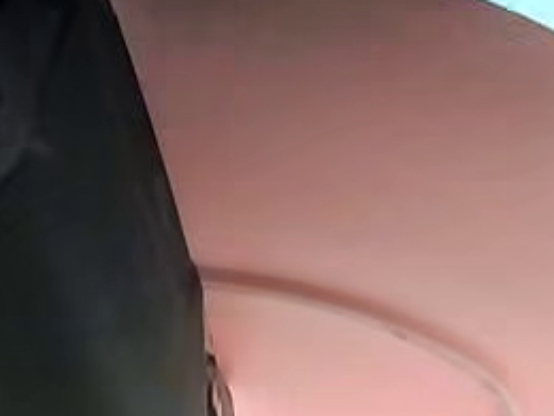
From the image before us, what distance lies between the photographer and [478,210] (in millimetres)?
99

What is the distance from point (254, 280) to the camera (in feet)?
0.342

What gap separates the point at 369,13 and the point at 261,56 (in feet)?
0.054

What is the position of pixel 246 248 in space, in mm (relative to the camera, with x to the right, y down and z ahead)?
(-5, 6, 102)

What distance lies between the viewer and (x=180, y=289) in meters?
0.092

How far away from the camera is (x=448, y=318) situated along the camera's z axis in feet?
0.363

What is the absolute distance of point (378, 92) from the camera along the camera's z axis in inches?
3.64

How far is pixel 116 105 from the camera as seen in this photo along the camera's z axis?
0.067 metres

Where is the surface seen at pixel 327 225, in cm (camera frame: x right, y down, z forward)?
(0.8, 0.3, 9.9)

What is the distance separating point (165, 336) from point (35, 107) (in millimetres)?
40

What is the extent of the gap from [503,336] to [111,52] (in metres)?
0.082

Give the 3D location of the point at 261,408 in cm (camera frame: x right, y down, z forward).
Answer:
(-0.4, 4.2, 14.1)

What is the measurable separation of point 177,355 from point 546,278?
6.0 centimetres

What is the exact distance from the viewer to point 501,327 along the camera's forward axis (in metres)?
0.113

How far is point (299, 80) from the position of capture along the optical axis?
9.2cm

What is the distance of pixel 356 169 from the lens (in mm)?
96
